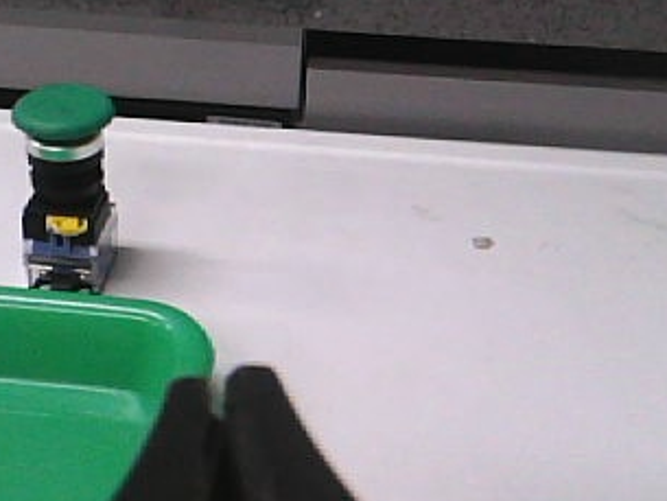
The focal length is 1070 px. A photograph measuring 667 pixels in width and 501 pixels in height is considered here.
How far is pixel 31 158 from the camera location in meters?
0.39

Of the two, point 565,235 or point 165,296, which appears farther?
point 565,235

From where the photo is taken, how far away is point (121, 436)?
359 millimetres

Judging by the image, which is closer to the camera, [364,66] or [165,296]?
[165,296]

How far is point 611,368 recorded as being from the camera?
1.354ft

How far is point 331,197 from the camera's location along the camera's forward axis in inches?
19.61

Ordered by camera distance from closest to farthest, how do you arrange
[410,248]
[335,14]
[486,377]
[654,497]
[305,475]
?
[305,475], [654,497], [486,377], [410,248], [335,14]

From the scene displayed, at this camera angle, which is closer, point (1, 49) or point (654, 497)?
point (654, 497)

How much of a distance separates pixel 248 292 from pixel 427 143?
0.512 ft

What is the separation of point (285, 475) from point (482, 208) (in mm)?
415

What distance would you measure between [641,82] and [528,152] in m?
0.06

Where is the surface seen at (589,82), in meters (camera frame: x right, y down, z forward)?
(0.124, -0.083, 0.538)

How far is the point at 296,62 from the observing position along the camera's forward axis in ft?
1.76

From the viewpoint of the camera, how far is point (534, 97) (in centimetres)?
54.2

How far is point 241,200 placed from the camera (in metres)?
0.49

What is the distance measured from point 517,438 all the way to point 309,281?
108 mm

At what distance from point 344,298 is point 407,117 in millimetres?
150

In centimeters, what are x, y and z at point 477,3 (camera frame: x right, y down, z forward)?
(6.7, -11.4, 50.1)

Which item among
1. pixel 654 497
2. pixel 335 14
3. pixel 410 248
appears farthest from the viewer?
pixel 335 14

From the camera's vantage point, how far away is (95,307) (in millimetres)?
372

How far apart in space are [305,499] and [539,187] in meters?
0.45

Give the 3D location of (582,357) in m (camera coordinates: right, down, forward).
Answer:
(0.091, 0.039, 0.416)

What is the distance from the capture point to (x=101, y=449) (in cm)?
35.3
